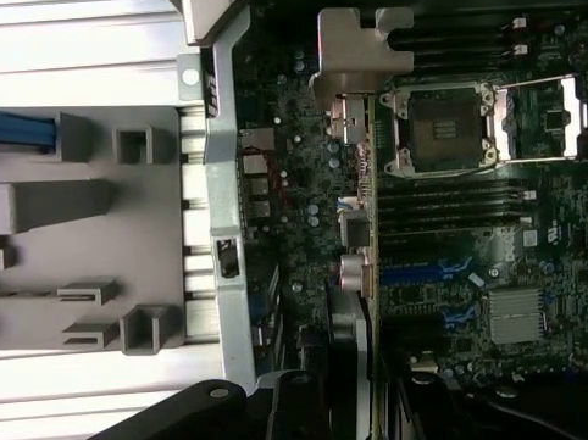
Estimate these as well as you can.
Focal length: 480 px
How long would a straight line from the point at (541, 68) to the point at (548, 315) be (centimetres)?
20.6 centimetres
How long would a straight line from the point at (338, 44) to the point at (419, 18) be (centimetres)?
27.8 centimetres
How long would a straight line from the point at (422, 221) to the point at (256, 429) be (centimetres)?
31.1 centimetres
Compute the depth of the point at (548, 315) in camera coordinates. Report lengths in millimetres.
395 millimetres
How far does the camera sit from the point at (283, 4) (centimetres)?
32.7 centimetres
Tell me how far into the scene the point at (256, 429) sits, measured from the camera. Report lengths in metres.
0.103 metres
